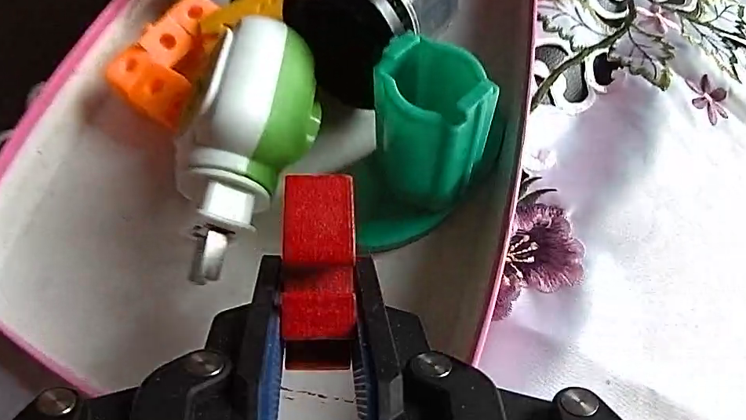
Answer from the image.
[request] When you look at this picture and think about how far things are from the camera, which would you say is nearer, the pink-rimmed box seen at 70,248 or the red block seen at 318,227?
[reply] the red block
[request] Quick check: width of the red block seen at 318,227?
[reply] approximately 1.6 cm
